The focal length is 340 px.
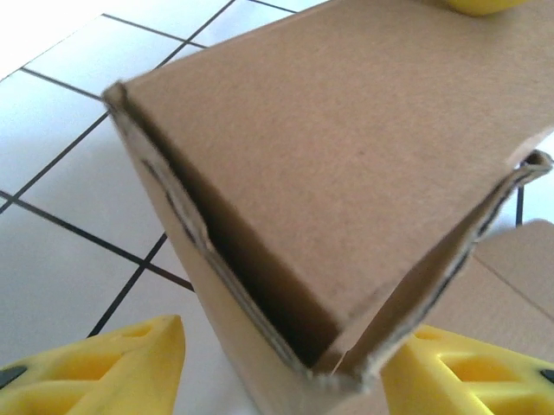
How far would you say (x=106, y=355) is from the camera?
2.80 inches

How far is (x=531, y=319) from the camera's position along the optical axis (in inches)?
7.35

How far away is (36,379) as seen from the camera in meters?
0.061

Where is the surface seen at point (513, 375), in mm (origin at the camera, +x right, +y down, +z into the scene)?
(44, 30, 62)

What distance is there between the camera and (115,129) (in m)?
0.251

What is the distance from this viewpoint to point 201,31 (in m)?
0.326

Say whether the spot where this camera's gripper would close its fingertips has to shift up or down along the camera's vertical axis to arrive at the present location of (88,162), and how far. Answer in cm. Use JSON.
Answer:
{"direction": "up", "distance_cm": 6.7}

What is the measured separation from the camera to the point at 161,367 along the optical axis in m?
0.077

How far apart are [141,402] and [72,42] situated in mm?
342

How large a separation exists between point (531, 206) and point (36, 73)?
0.393 meters

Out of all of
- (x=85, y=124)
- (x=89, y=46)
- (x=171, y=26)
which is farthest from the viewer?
(x=171, y=26)

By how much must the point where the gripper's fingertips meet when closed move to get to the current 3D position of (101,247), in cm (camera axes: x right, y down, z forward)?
(-10.3, -1.2, 10.6)

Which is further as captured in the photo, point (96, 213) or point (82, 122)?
point (82, 122)

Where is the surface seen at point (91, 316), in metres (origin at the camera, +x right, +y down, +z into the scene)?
(-0.096, 0.056, 0.178)

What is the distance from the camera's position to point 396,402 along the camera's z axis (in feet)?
0.269

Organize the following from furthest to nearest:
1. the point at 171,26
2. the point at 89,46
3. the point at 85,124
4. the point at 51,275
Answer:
the point at 171,26 → the point at 89,46 → the point at 85,124 → the point at 51,275

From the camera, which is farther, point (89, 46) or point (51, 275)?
point (89, 46)

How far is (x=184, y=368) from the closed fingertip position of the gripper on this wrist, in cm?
9.7

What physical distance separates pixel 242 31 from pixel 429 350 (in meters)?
0.335

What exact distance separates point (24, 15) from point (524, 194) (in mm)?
404

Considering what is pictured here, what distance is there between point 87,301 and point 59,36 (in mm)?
256

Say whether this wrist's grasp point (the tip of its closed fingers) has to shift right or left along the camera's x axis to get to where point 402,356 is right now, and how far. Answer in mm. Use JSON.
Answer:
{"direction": "right", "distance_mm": 27}

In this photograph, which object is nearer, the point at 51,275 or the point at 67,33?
the point at 51,275

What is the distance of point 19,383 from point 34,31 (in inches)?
12.83

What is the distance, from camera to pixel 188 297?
0.186 m

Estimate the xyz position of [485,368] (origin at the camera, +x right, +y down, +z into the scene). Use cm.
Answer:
(4.3, 3.3, 6.9)

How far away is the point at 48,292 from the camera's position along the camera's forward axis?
0.602 ft
